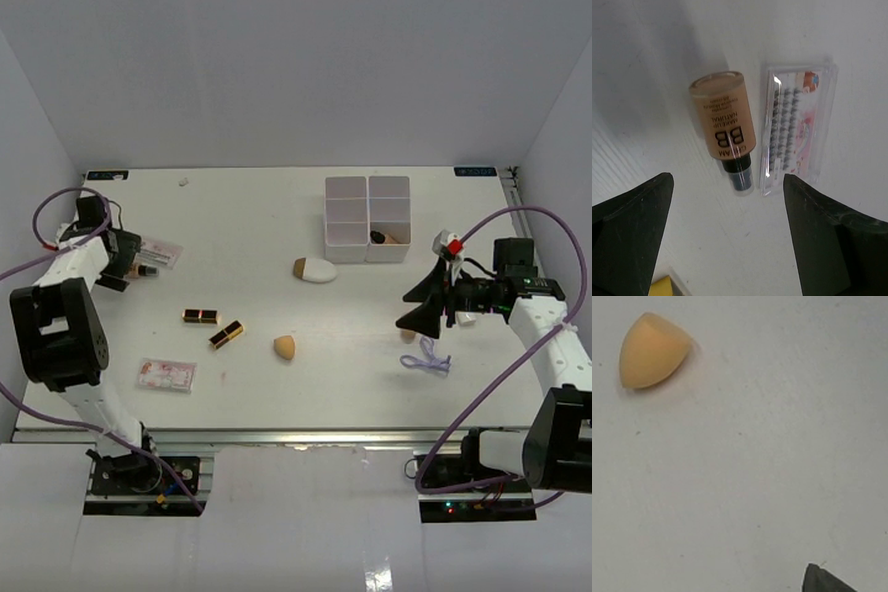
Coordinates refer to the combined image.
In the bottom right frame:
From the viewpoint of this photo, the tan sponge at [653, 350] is 36 cm away.
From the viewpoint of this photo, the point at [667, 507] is 34 cm away.
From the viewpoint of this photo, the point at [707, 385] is 37 cm away.
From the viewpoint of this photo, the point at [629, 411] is 38 cm away.
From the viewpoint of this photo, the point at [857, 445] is 33 cm away.
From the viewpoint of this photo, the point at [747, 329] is 39 cm away.
